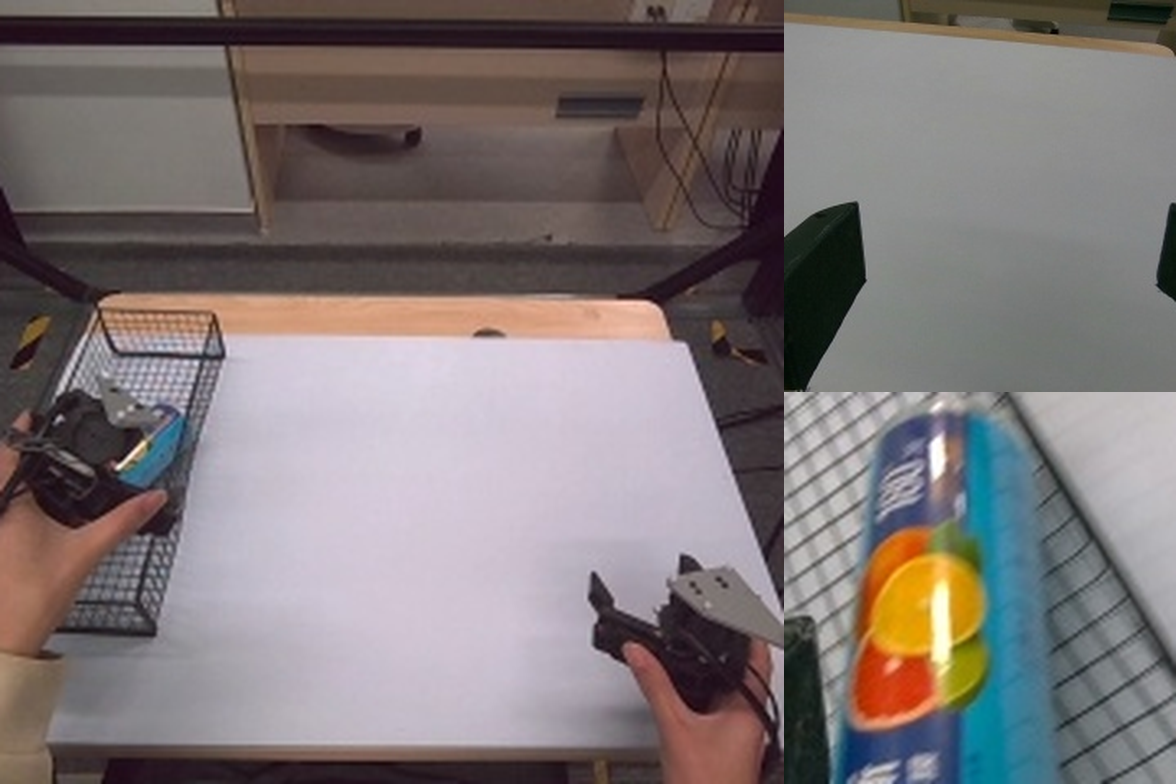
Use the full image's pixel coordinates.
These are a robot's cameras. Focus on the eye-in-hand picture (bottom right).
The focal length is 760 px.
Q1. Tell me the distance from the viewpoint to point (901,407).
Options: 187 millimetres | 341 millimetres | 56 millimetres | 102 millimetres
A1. 341 millimetres

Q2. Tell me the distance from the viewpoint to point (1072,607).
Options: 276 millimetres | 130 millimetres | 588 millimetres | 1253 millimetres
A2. 276 millimetres

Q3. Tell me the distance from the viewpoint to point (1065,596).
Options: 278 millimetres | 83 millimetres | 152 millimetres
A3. 278 millimetres

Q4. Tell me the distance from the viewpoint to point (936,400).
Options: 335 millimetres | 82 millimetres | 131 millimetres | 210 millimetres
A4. 335 millimetres

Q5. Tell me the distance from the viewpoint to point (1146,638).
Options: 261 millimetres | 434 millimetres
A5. 261 millimetres

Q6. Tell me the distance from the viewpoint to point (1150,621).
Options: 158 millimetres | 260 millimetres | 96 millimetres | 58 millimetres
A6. 260 millimetres

